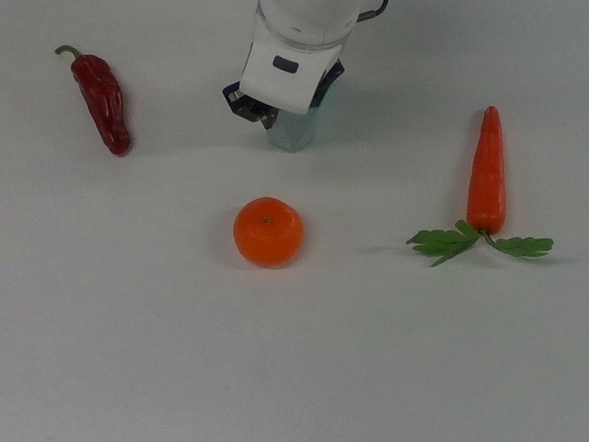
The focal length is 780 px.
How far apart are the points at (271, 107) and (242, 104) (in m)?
0.042
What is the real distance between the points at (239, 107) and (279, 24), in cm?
15.0
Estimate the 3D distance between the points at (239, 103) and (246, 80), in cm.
11.9
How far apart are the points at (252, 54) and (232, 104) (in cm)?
12.2
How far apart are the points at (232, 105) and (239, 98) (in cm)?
0.9
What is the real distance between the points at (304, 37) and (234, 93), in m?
0.151
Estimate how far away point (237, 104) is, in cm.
77.6
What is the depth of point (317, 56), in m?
0.664
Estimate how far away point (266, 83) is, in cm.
65.9
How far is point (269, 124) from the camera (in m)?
0.860
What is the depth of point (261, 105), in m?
0.829
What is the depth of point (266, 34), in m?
0.663
